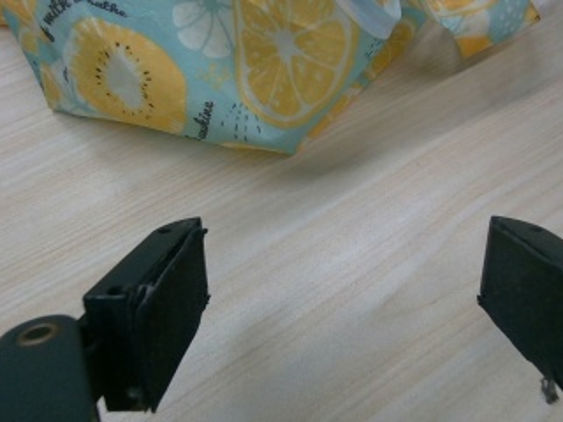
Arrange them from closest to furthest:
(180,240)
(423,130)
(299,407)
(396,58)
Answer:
1. (180,240)
2. (299,407)
3. (423,130)
4. (396,58)

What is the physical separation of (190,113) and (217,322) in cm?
7.7

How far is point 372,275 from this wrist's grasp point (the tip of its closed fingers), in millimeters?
26

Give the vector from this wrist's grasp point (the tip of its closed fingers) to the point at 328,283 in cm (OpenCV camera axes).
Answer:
(-0.3, 1.8, 1.8)

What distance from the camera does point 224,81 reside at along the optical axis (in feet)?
0.47

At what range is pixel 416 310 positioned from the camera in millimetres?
123

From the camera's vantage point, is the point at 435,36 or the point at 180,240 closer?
the point at 180,240

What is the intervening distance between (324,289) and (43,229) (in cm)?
11.0

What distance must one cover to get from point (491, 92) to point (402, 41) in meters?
0.05

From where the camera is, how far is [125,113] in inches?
6.26

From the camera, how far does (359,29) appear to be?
12.8 centimetres

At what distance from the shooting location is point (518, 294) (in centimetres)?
7.8

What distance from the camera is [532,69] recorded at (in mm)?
172

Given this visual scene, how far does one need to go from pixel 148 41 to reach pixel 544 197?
16.0 centimetres

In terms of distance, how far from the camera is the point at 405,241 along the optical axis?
0.444 ft

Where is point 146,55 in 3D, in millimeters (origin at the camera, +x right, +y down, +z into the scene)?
(-49, -57, 144)

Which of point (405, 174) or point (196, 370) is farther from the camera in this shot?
point (405, 174)

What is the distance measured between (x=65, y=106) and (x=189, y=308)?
0.433 ft

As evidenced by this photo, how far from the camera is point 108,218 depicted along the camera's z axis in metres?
0.15

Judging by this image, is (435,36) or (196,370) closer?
(196,370)

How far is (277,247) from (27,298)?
88mm

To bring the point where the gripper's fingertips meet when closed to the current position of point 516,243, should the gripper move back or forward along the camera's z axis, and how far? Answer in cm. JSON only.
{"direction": "back", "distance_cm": 3.4}

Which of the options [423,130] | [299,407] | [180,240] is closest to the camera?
[180,240]

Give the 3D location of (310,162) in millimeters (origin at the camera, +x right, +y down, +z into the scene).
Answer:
(12, -20, 157)

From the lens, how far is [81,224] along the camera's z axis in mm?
153

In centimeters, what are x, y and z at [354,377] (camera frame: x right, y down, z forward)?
(2.2, 5.1, 11.5)

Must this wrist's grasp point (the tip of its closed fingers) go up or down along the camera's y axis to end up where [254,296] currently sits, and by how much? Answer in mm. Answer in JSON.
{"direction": "down", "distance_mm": 21}
